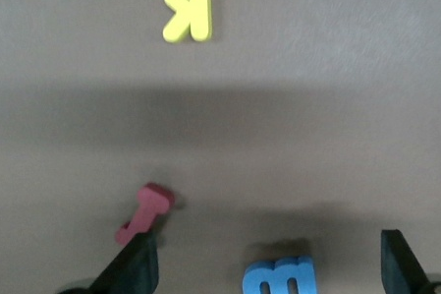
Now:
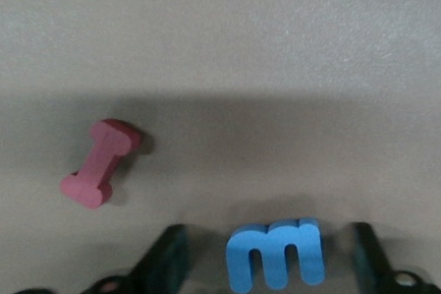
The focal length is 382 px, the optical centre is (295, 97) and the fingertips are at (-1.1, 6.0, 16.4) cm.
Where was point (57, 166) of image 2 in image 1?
[111, 220]
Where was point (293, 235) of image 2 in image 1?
[293, 270]
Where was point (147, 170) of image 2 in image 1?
[181, 221]
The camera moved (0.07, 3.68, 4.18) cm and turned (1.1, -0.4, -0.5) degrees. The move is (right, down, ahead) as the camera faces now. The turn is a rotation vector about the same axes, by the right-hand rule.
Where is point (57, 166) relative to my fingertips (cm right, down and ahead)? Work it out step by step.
Same point in image 1: (111, 220)
Lens distortion: small
Corrected for the turn = (111, 220) rotated by (-1.1, 0.4, 0.5) degrees = (112, 226)
Shift in y = 226 - 166 = 60 px
Pixels from centre = 226 - 97 = 129 px
Depth = (focal length * move down - pixels from centre * move ahead) / shift = (382 * 3.68 - 129 * 4.18) / 60 = (1405.76 - 539.22) / 60 = 866.54 / 60 = 14.4 cm
Right of the camera = (x - centre x) * depth / focal length = (57 - 295) * 14.4 / 382 = -9.0 cm
Down from the camera = (y - centre y) * depth / focal length = (166 - 97) * 14.4 / 382 = 2.6 cm
Offset = (right, down, depth) - fingertips = (-9.0, 2.6, 14.4) - (-1.1, 6.0, 16.4) = (-7.9, -3.4, -2.0) cm
Between the fingers? no
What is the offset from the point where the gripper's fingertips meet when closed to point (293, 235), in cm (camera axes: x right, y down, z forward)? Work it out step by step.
Same point in image 1: (293, 270)
Lens distortion: small
Corrected for the turn = (293, 270) rotated by (-1.1, 0.4, 0.5) degrees = (294, 279)
Shift in y = 279 - 235 = 44 px
Pixels from centre = 279 - 97 = 182 px
Depth = (focal length * move down - pixels from centre * move ahead) / shift = (382 * 3.68 - 182 * 4.18) / 44 = (1405.76 - 760.76) / 44 = 645 / 44 = 14.7 cm
Right of the camera = (x - centre x) * depth / focal length = (293 - 295) * 14.7 / 382 = -0.1 cm
Down from the camera = (y - centre y) * depth / focal length = (235 - 97) * 14.7 / 382 = 5.3 cm
Offset = (right, down, depth) - fingertips = (-0.1, 5.3, 14.7) - (-1.1, 6.0, 16.4) = (1.0, -0.7, -1.7) cm
Between the fingers? yes
